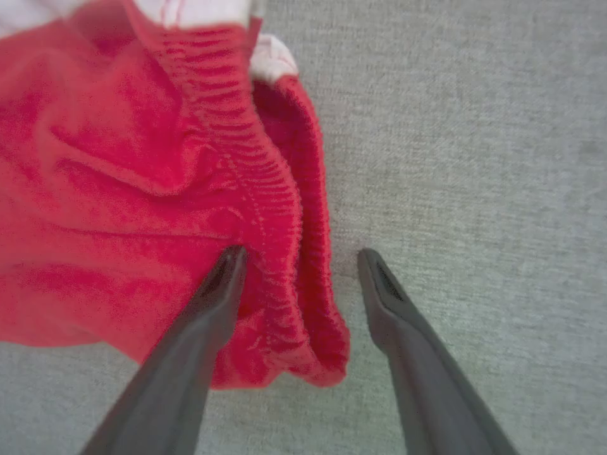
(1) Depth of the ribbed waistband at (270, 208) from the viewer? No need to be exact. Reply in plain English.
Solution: Roughly 4in from the viewpoint.
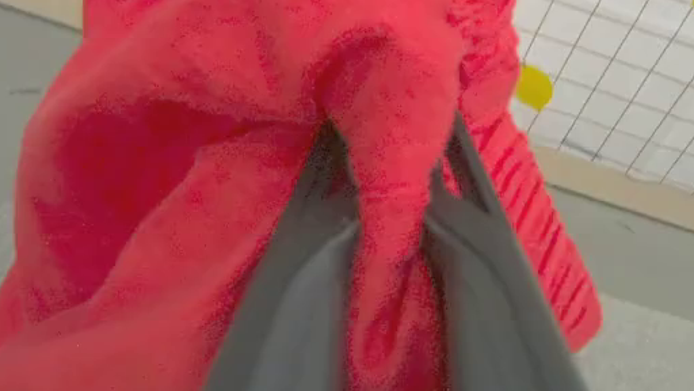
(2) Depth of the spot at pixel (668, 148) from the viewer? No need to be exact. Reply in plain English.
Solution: Roughly 31in from the viewpoint.
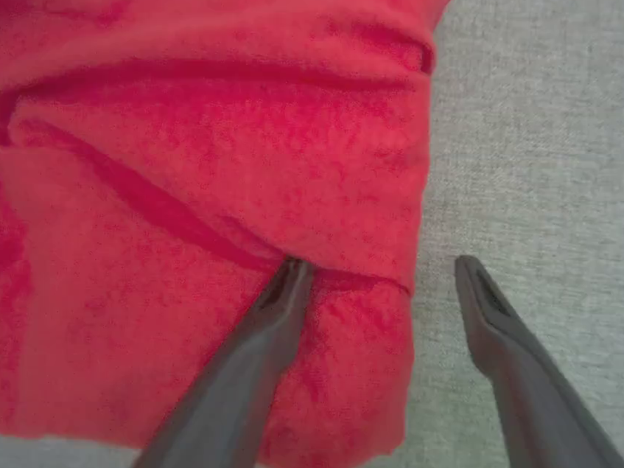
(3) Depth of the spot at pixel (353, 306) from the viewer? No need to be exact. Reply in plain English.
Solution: Roughly 4in from the viewpoint.
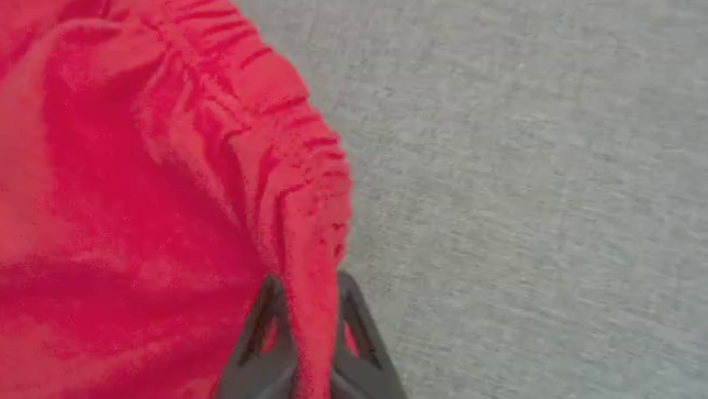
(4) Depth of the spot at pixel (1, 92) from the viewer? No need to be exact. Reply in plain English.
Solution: Roughly 6in from the viewpoint.
